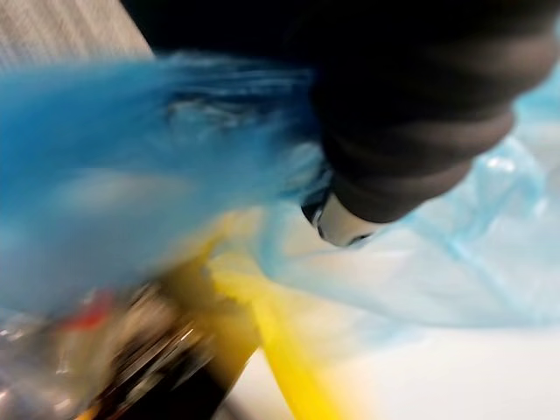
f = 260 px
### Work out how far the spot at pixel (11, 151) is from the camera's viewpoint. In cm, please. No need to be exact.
Maybe 8 centimetres.

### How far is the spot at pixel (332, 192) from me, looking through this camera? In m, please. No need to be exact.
The camera is 0.09 metres from the spot at pixel (332, 192).

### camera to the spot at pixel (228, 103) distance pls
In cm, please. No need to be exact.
About 8 centimetres.

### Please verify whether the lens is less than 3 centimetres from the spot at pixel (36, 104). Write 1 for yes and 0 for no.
0

